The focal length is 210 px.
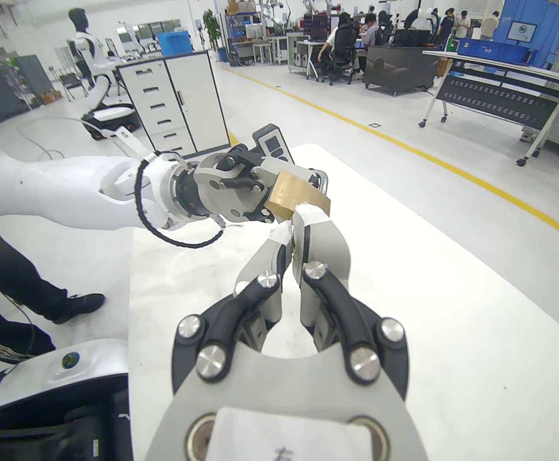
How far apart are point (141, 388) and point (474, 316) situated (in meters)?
0.49

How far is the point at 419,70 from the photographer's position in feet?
11.59

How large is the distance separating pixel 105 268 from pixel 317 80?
5.37 m

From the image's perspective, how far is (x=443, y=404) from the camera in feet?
0.72

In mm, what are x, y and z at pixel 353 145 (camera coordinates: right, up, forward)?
(854, 873, 2343)

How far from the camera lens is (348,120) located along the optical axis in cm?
289.7

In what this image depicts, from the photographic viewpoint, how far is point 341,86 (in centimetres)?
431.8

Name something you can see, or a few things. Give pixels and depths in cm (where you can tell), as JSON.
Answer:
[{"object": "white drawer cabinet", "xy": [174, 100], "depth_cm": 217.4}, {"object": "padlock", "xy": [292, 194]}, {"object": "table", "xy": [393, 261], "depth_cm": 36.5}]

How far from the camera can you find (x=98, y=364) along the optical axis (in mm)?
595

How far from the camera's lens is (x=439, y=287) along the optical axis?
32.1 cm

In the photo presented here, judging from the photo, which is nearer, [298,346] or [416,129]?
[298,346]

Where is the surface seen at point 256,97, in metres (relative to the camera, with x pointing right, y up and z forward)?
(-0.438, 2.476, 4.042)

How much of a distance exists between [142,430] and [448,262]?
20.49 inches

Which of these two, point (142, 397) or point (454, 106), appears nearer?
point (142, 397)

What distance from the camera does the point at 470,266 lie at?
1.113 ft

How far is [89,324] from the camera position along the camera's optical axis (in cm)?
110.5

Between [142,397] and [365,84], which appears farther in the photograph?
[365,84]

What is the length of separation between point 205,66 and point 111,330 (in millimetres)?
2461
